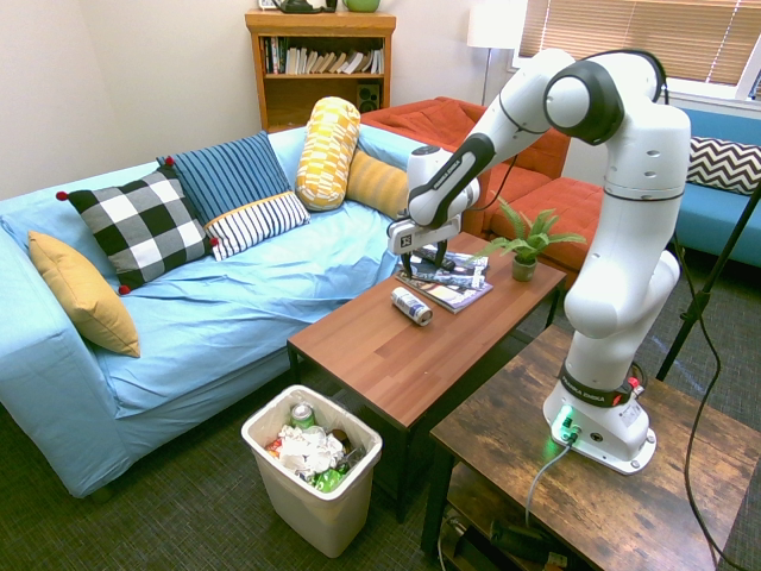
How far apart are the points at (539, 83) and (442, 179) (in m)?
0.244
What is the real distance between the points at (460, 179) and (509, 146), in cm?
10.5
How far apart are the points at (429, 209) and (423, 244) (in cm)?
23.5
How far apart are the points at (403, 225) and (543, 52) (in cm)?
50.4
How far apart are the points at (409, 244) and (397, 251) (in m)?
0.035
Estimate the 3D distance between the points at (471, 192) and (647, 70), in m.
0.407
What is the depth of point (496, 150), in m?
0.852
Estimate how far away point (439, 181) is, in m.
0.932
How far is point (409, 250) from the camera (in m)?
1.192
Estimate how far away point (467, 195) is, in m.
1.024
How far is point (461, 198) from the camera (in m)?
1.014
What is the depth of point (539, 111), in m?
0.778
